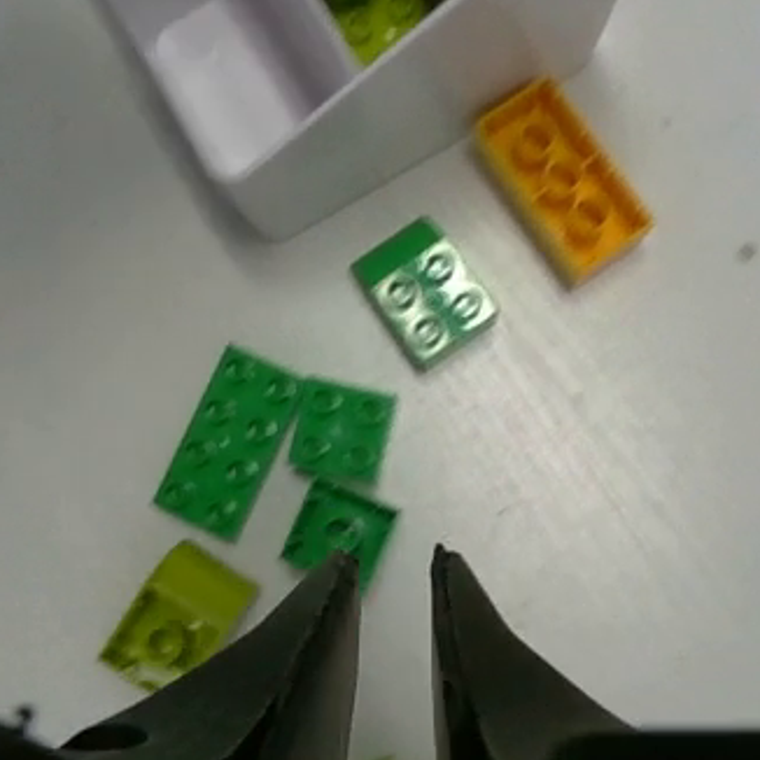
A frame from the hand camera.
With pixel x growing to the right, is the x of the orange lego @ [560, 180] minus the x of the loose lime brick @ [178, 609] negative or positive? positive
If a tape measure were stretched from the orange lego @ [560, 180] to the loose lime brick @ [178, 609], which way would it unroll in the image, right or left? left
